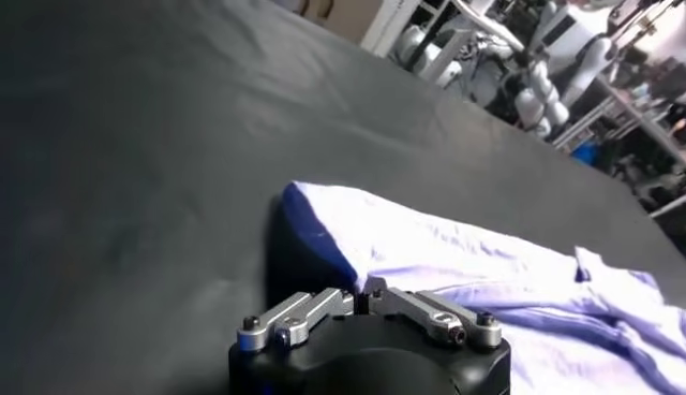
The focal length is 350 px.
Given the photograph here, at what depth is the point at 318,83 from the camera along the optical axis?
0.394 meters

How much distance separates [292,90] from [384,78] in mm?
185

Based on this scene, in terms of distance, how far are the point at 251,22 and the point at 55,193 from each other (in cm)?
29.8

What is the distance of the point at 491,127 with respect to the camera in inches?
23.96

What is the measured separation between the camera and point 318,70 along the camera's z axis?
413 millimetres

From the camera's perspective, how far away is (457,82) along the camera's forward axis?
3.402m

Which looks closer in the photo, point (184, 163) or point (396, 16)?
point (184, 163)

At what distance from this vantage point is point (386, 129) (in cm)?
40.9

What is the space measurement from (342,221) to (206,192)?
98 mm

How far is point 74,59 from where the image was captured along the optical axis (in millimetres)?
242

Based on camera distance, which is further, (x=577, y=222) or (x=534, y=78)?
(x=534, y=78)

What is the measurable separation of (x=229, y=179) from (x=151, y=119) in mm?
69

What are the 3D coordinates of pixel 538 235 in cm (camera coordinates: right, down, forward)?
(24.9, 4.8, 44.7)

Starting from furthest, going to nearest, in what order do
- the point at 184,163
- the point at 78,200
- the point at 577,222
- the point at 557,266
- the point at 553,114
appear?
the point at 553,114, the point at 577,222, the point at 557,266, the point at 184,163, the point at 78,200

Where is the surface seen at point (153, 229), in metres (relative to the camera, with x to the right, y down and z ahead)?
(-0.107, 0.018, 0.198)

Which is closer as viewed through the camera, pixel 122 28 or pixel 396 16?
pixel 122 28

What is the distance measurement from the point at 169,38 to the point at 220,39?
0.052 metres

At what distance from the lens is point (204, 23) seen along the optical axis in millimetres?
350

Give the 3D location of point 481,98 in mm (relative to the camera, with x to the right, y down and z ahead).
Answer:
(1377, -990, 3488)

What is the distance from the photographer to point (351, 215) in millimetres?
264

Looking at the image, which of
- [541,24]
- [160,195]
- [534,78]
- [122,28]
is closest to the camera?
[160,195]

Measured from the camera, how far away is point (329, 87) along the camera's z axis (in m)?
0.400

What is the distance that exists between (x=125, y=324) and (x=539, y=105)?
2.239 metres
